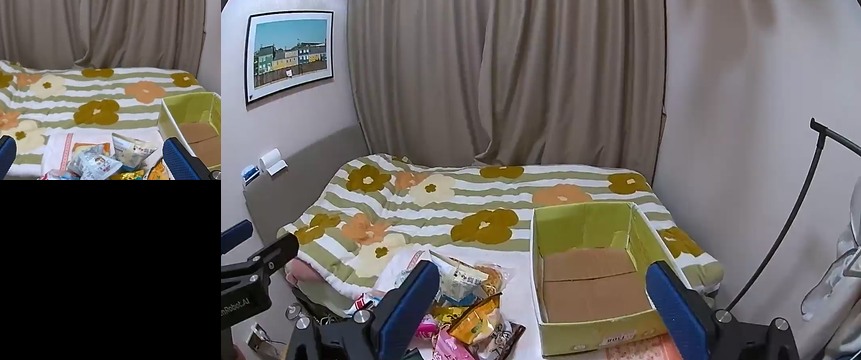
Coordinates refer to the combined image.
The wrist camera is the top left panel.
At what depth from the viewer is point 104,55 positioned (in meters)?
1.568

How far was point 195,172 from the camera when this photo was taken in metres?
0.077

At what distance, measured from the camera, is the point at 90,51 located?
1.520 meters

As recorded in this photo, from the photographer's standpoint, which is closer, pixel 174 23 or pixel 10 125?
pixel 10 125

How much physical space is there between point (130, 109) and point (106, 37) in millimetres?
739

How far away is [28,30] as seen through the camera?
1451 millimetres

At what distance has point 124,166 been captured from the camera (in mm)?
401

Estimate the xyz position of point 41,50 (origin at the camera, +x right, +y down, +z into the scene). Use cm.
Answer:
(-65.5, -37.8, 154.9)

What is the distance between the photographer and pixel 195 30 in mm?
1494

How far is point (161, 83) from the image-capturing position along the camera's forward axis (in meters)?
1.320

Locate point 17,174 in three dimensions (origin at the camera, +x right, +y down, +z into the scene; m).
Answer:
(-0.379, 0.359, 0.589)

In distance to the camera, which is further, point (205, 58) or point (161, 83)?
point (205, 58)

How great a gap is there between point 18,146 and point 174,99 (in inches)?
27.74

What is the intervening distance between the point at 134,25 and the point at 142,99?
713 millimetres

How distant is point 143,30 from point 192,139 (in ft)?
3.984

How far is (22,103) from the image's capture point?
1.043m

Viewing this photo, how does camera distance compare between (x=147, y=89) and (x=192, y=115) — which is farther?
(x=147, y=89)

